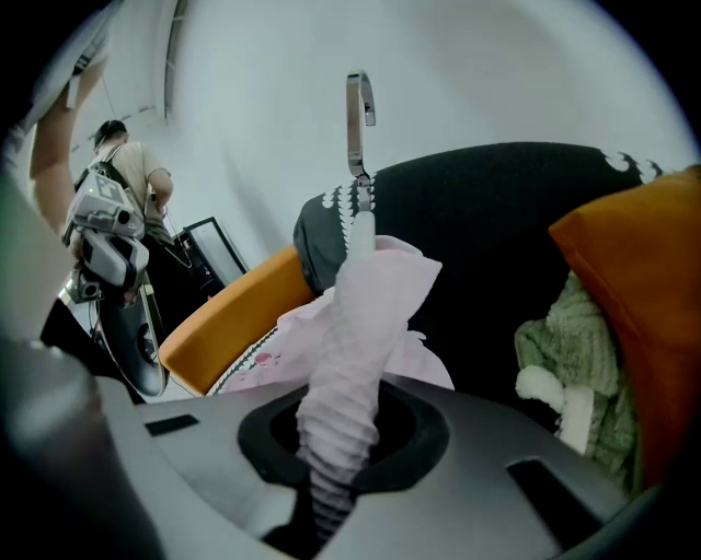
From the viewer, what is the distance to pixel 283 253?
53.8cm

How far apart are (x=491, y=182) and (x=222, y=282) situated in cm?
193.4

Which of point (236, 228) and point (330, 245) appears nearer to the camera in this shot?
point (330, 245)

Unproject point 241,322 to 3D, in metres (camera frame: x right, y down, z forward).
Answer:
(-0.325, 0.121, 0.428)

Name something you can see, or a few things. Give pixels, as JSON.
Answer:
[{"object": "pink cloth", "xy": [351, 328]}]

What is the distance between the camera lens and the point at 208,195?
3.777ft

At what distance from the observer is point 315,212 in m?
0.472

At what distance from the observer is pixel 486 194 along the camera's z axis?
191 mm

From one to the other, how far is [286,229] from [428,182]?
2.130 ft

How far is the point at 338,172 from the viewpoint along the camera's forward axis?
0.411 m

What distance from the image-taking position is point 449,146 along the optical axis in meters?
0.229

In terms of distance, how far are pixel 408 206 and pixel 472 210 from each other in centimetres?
11.5

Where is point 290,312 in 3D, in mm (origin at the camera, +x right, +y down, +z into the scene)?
(-163, 84, 424)

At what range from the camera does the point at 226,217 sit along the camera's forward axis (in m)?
1.119

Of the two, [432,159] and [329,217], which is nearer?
[432,159]

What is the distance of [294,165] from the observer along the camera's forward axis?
1.584 ft

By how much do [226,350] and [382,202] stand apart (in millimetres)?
572

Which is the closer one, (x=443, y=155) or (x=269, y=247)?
(x=443, y=155)
